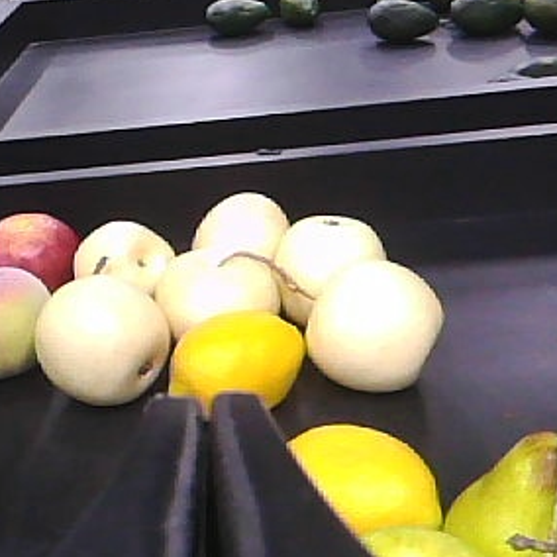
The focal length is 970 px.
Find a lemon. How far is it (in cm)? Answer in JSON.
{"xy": [244, 352], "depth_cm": 57.0}
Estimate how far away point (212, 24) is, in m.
1.48
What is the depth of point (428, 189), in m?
0.81
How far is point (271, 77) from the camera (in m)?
1.25
